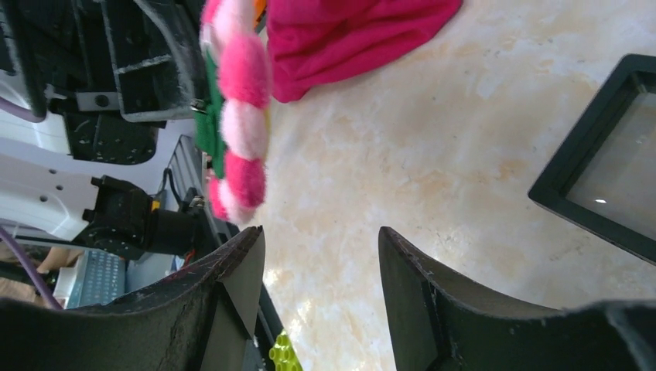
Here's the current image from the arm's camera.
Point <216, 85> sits 3.8 inches from the camera.
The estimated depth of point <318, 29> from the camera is 11.8 inches.
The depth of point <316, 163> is 12.5 inches.
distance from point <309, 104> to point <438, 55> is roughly 6.0 inches
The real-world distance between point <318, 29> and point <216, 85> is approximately 9.2 inches.
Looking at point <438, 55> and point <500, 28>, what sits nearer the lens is point <500, 28>.
